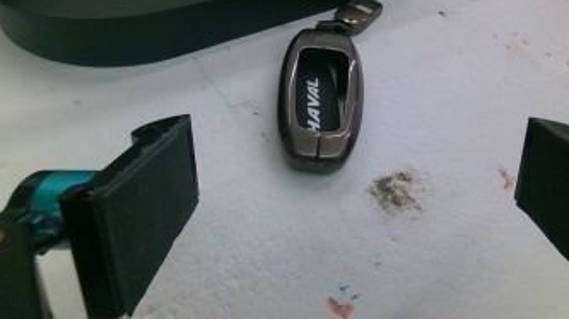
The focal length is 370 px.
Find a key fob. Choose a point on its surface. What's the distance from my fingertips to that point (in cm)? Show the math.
Where the fingertips would meet: pixel (351, 138), depth: about 11.4 cm
Key fob: pixel (320, 77), depth: about 19.3 cm
Forward = object depth - fingertip depth = 19.3 - 11.4 = 7.9 cm
Right of the fingertips: about -0.9 cm
Down from the fingertips: about -2.7 cm
Straight-line distance = sqrt(forward^2 + right^2 + down^2) = sqrt(7.9^2 + (-0.9)^2 + (-2.7)^2) = 8.4 cm
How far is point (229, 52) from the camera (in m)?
0.214
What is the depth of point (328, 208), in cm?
15.5
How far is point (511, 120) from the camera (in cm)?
20.1
